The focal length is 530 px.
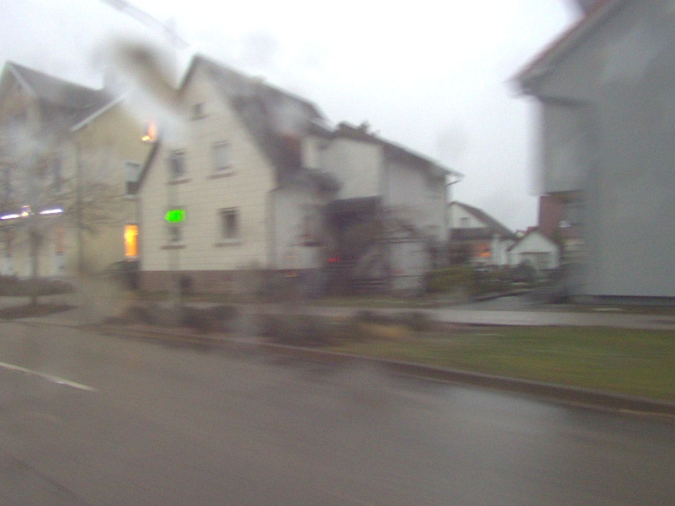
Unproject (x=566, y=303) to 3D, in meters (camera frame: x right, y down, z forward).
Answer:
(6.84, 1.49, 16.84)

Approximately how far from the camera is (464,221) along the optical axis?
194ft

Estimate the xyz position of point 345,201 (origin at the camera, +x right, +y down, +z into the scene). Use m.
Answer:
(0.31, -2.20, 23.59)

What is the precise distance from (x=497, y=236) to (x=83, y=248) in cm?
4323

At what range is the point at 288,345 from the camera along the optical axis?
9.68 m

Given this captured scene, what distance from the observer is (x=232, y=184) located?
21.4m

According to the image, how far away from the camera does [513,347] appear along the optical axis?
9026 mm

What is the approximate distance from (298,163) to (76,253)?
13420 millimetres

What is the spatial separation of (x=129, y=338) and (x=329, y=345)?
5.73 meters

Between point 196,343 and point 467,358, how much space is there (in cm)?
541

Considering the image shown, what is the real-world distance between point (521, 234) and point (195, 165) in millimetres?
33389

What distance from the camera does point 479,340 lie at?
9535 millimetres

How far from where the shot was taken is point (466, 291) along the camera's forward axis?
17.4 metres

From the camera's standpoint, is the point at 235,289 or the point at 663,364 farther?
the point at 235,289

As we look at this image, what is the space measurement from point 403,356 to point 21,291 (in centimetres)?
2364

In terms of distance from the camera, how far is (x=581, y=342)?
29.8 ft

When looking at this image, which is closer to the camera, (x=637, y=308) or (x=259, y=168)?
(x=637, y=308)

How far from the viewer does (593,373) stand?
24.0 feet

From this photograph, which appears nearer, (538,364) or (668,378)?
(668,378)

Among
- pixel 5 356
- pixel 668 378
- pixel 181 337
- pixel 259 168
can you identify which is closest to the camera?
pixel 668 378

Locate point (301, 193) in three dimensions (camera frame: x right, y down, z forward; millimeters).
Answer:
(-1502, -2417, 22005)

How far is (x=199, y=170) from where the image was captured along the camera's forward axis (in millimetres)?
22289

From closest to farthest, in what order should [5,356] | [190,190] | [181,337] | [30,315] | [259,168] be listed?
[5,356] < [181,337] < [30,315] < [259,168] < [190,190]
